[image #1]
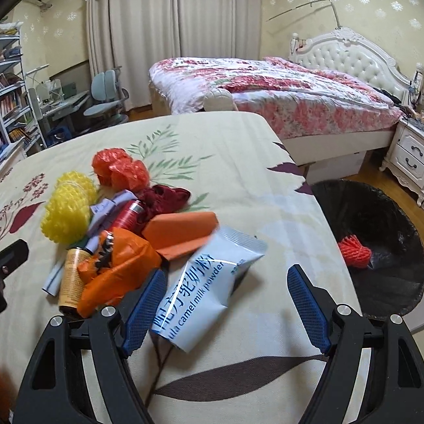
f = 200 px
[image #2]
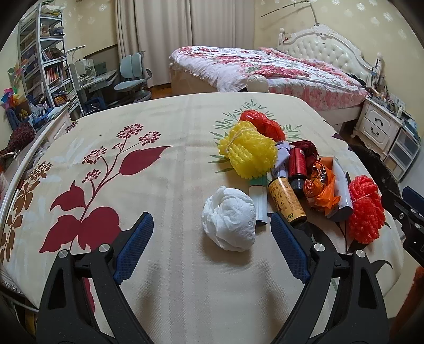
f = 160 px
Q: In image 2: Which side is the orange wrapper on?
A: Right
